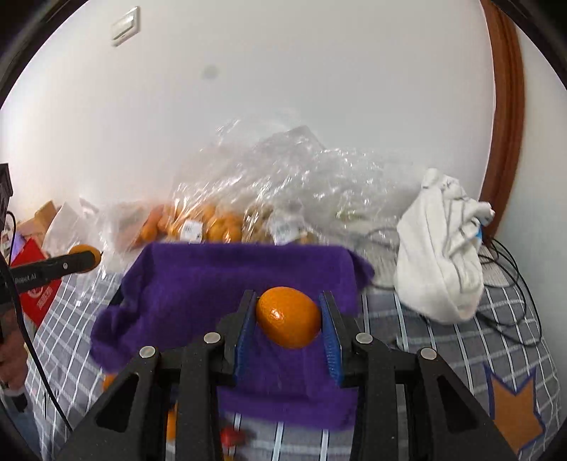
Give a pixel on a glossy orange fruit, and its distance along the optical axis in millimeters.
column 289, row 318, 100 millimetres

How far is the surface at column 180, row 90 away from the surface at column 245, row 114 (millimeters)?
150

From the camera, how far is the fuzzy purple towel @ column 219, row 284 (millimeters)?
297

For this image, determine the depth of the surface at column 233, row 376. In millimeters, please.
61

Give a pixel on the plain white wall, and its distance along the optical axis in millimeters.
column 318, row 89, 306 millimetres

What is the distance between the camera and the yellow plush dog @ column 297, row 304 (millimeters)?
not visible

